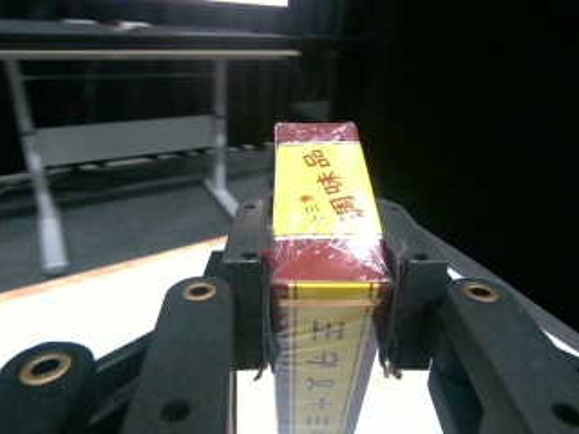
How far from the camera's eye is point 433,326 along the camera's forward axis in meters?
0.069

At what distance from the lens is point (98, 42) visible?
97.2 cm

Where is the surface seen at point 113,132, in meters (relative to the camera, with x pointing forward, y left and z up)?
(1.657, 0.754, 0.359)

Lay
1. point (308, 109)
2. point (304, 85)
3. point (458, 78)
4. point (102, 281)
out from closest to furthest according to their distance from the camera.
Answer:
1. point (102, 281)
2. point (458, 78)
3. point (308, 109)
4. point (304, 85)

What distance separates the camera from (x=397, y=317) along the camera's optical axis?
0.235 ft

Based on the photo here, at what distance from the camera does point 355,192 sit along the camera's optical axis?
0.274 feet

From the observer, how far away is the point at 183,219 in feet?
5.715

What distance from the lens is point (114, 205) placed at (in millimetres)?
1796

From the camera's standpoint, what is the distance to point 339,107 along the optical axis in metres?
1.562

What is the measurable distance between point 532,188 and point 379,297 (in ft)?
3.426

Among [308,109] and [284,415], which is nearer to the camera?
[284,415]

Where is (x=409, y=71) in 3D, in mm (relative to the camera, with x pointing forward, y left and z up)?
(1219, -371, 450)

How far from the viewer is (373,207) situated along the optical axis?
0.081 metres

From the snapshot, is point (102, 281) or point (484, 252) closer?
point (102, 281)

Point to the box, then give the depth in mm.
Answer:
(317,225), 77 mm

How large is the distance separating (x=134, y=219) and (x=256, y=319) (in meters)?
1.761

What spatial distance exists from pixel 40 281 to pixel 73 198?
581 mm

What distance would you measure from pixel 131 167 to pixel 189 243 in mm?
827
